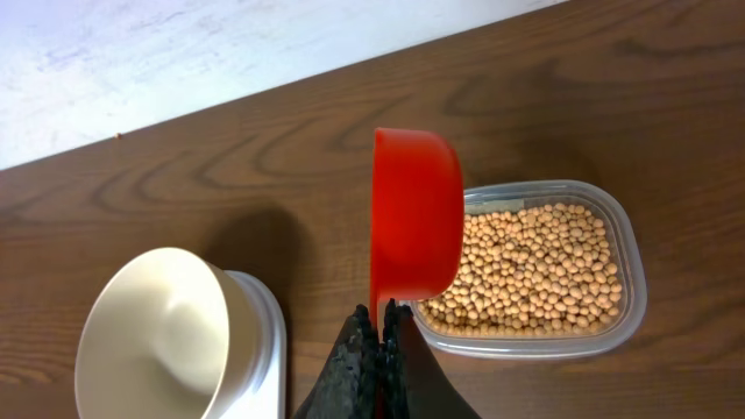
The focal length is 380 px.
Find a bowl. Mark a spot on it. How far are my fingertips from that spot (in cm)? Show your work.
Where the fingertips would meet: at (368, 346), depth ≈ 9.5 cm
Bowl: at (171, 360), depth ≈ 37.5 cm
Forward = object depth − fingertip depth = 37.5 − 9.5 = 28.0 cm
Right of the fingertips ≈ -19.7 cm
Down from the fingertips ≈ 11.8 cm
Straight-line distance = √(forward² + right² + down²) = √(28.0² + (-19.7)² + 11.8²) = 36.2 cm
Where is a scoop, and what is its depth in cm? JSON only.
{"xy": [417, 180], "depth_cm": 9.9}
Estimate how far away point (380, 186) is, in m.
0.098
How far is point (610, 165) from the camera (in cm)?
32.5
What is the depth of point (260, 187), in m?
0.450
